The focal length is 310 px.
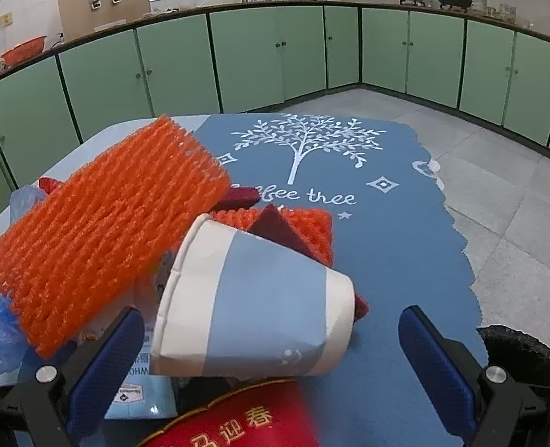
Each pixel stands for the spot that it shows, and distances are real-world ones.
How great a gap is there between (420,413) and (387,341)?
51 mm

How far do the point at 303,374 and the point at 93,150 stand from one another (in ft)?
1.688

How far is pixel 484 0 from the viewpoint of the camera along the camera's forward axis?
1.272m

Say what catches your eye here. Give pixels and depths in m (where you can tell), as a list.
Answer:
- blue-and-white paper cup (256, 303): 0.113 m
- orange foam net (105, 238)

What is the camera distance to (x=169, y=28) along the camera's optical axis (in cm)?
135.0

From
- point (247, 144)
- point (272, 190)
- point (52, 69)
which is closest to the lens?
point (272, 190)

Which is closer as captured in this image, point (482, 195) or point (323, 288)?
point (323, 288)

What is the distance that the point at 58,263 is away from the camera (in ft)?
0.367

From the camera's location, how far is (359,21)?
6.784 feet

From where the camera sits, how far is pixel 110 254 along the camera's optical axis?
0.122m

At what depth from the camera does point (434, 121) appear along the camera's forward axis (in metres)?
1.760

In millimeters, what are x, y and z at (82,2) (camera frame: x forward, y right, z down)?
(1114, -1062, -1223)

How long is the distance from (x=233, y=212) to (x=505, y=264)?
39.46 inches

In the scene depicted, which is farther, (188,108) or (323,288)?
(188,108)

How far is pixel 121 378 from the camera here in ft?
0.281

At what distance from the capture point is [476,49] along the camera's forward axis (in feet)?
4.778

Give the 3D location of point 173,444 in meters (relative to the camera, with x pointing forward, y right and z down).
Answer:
(0.105, -0.045, 0.098)

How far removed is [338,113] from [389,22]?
93.1 centimetres
